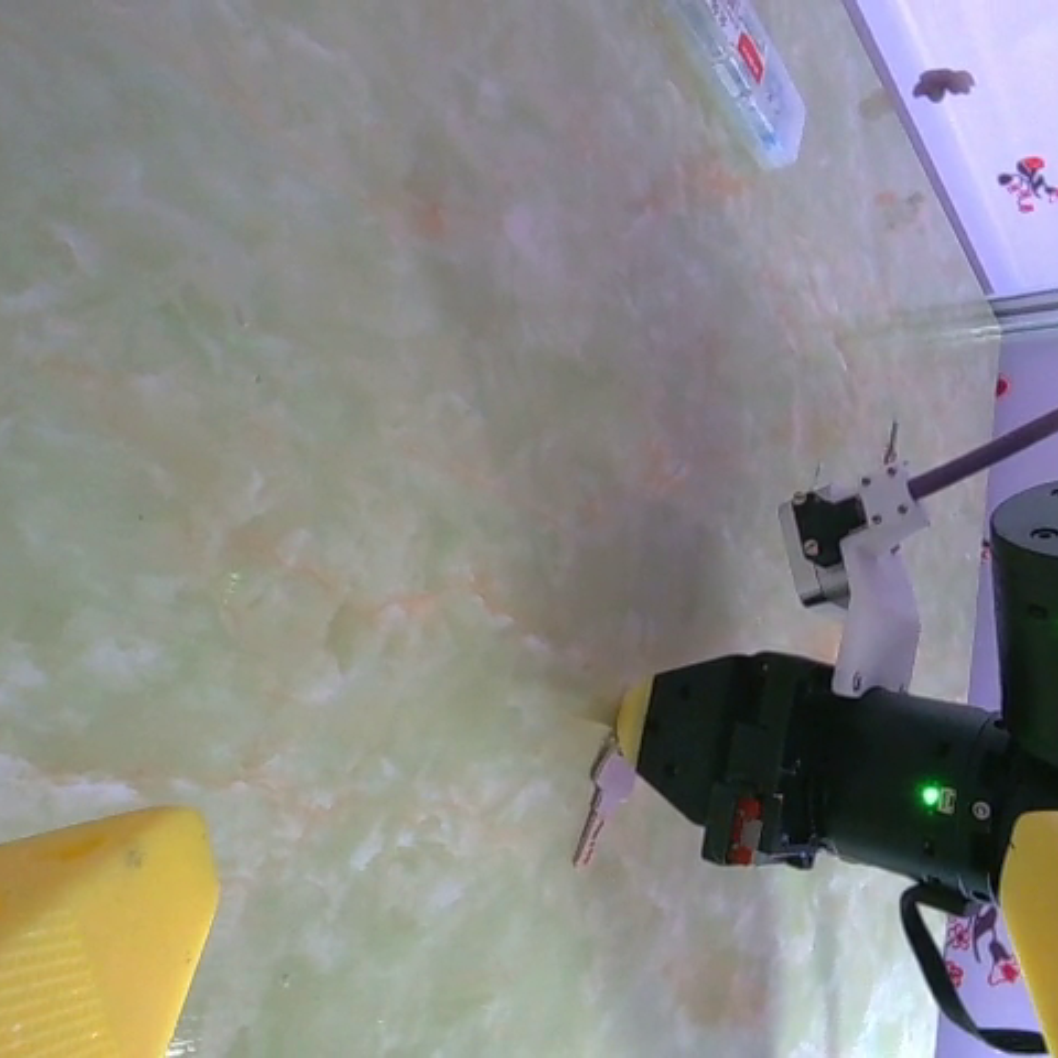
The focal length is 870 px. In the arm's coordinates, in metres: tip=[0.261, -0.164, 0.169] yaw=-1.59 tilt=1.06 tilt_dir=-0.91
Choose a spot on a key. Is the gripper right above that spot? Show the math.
Key: pixel (613, 776)
Going straight down, the gripper lands at: (38, 688)
Offset right in the image: about 0.214 m
Offset up in the image: about -0.053 m
Image right, in the arm's axes = (cos(yaw), sin(yaw)) = (cos(-1.59), sin(-1.59)) = (-0.019, -1.000)
Image up, in the arm's axes = (-sin(yaw), cos(yaw)) = (1.000, -0.019)
Move = offset right * image right + offset up * image up = 0.214 * (-0.019, -1.000) + (-0.053) * (1.000, -0.019) = (-0.057, -0.213) m
Goal = tip + move = (0.261, -0.164) + (-0.057, -0.213) = (0.204, -0.377) m
Distance to move = sqrt((-0.057)^2 + (-0.213)^2) = 0.220 m
Lined up (within 0.02 m)? 0.220 >= 0.02, so no
